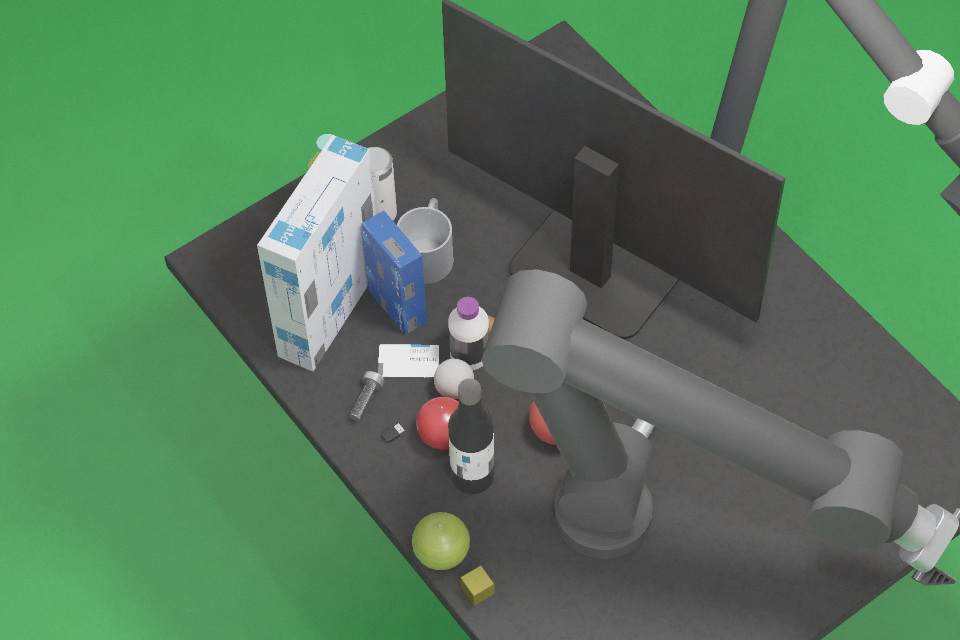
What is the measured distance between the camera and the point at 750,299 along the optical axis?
2.732m

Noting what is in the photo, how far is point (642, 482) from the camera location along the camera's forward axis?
2601 millimetres

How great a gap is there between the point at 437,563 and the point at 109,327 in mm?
1305

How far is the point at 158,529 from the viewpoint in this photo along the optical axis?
137.57 inches

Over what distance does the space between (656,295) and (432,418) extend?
400 millimetres

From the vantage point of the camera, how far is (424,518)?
264.8 centimetres

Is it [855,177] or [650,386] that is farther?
[855,177]

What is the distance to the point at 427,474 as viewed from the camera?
2.750 m

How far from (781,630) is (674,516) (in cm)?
21.3

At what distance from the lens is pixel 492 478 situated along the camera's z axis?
2.731 meters

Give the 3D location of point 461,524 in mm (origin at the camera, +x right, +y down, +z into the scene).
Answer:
(-24, 271, 2642)

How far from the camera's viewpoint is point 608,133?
8.694ft

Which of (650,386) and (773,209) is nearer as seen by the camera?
(650,386)

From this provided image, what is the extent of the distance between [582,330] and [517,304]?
84 millimetres

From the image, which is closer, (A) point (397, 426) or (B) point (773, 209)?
(B) point (773, 209)

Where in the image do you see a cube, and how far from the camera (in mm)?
[477, 585], 2622 mm

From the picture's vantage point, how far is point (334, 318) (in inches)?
111.79

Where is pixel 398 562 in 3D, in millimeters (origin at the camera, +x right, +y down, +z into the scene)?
(-141, 419, 3453)

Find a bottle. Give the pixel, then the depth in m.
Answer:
(471, 441), 2.613 m
